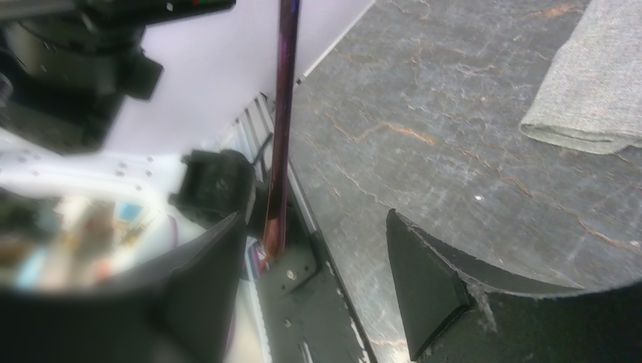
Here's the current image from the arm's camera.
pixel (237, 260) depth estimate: 13.1 centimeters
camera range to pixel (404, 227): 11.9 centimeters
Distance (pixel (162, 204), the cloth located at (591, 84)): 39.6 centimeters
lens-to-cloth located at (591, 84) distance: 24.7 centimeters
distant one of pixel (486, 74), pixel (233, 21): Pixel (233, 21)
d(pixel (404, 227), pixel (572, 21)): 31.9 centimeters
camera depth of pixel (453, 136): 33.5 centimeters
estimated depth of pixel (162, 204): 34.2 centimeters
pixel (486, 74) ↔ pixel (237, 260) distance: 32.4 centimeters
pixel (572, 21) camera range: 30.1 centimeters
